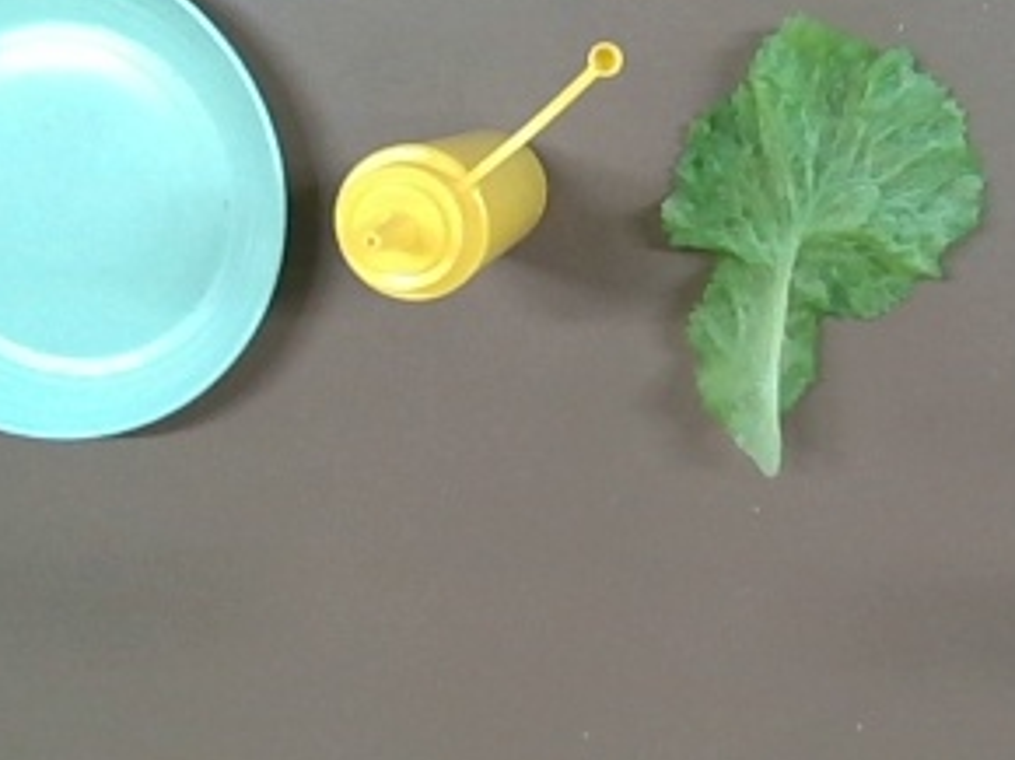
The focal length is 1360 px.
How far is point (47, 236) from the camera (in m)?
0.555
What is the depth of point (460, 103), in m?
0.542
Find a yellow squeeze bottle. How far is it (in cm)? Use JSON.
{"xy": [432, 211], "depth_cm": 39.9}
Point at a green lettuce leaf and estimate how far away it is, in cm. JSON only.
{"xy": [827, 187], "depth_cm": 52.5}
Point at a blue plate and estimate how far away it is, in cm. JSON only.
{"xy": [36, 152], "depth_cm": 54.7}
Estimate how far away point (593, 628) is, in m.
0.591
